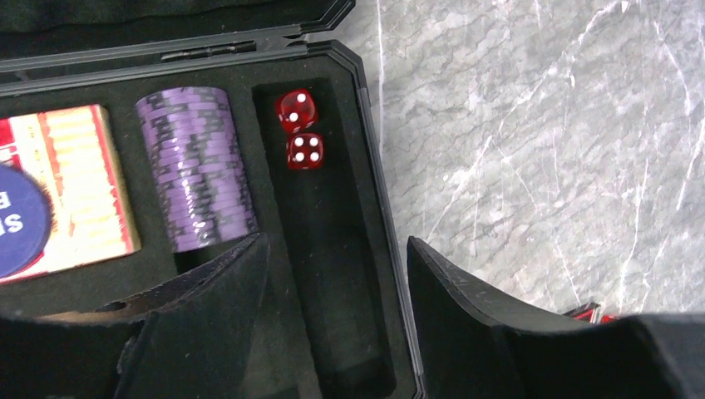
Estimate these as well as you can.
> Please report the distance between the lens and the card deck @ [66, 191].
15 cm
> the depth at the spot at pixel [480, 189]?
26 cm
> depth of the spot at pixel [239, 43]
17 cm
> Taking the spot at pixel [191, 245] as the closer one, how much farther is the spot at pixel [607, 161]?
14 cm
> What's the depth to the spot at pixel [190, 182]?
15 cm
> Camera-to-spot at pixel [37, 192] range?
14 cm
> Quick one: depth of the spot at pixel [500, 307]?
8 cm
